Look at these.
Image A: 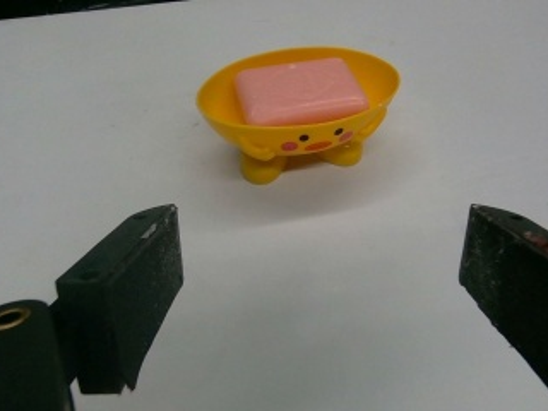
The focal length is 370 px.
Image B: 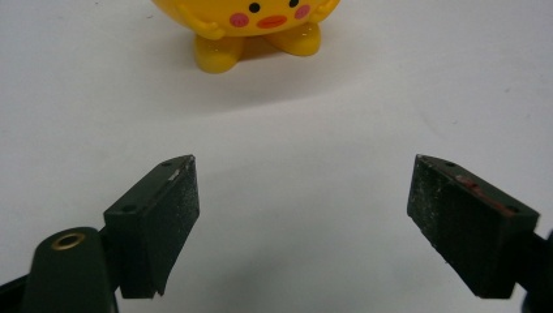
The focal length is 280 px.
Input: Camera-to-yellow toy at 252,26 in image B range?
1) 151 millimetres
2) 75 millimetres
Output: 1)
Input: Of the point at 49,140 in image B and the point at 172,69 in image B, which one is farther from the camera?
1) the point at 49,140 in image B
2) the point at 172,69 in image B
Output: 2)
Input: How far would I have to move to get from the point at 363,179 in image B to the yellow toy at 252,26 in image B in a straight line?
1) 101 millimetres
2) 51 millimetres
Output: 1)
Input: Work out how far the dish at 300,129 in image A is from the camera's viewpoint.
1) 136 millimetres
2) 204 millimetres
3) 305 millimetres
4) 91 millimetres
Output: 2)
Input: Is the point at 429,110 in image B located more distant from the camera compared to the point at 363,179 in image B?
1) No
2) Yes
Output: 2)
